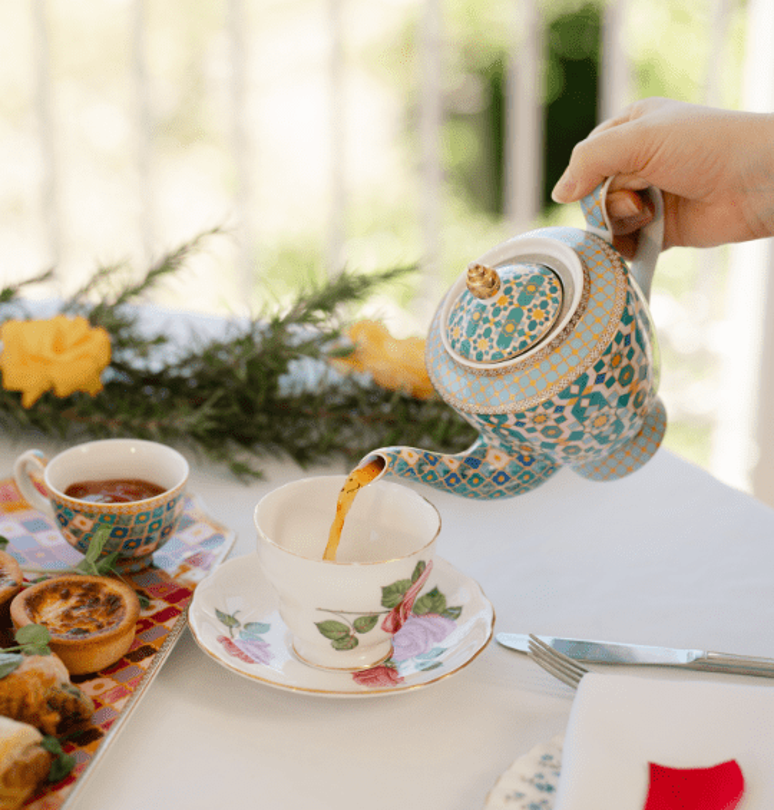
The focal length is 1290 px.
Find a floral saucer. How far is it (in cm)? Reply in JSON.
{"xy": [274, 663], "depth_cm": 60.9}
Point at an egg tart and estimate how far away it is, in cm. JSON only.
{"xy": [80, 618], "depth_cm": 60.7}
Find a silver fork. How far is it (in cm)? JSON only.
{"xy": [555, 663], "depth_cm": 60.8}
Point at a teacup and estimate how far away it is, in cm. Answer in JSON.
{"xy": [357, 574], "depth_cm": 58.0}
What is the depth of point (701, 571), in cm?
71.7
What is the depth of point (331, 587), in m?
0.585
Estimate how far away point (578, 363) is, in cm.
59.7
